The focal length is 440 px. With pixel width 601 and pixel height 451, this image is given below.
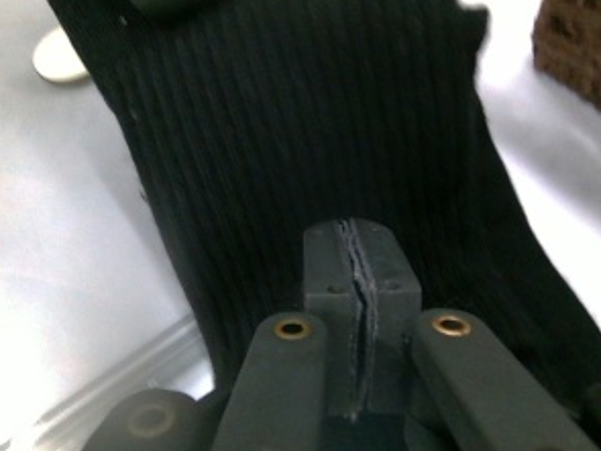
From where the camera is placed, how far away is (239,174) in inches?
3.40

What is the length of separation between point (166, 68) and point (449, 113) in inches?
2.16

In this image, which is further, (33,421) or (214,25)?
(33,421)

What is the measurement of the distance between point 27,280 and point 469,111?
0.142 m

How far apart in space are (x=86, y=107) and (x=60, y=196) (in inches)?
1.69

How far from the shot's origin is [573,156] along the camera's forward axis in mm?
140

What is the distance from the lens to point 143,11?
81mm

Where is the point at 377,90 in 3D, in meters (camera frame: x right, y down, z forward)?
(0.015, -0.026, 0.085)

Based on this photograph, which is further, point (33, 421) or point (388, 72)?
point (33, 421)

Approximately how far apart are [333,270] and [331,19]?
0.045m

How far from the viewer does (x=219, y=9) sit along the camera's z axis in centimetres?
8.0

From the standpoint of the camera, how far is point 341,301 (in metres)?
0.064

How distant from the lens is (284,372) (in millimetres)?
51

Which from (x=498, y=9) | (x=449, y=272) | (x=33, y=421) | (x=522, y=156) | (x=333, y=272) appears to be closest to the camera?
(x=333, y=272)

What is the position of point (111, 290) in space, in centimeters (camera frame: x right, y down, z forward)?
(-5.9, 2.0, 13.9)

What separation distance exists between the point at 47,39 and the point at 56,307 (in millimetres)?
130

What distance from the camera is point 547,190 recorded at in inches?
5.35

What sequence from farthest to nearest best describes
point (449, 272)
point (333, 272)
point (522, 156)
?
1. point (522, 156)
2. point (449, 272)
3. point (333, 272)

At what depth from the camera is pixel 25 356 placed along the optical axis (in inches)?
5.21

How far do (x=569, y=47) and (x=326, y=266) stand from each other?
128 mm

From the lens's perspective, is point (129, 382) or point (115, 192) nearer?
point (129, 382)

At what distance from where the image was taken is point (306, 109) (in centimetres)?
8.5

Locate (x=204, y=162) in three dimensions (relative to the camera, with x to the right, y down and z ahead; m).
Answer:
(-0.018, -0.012, 0.085)
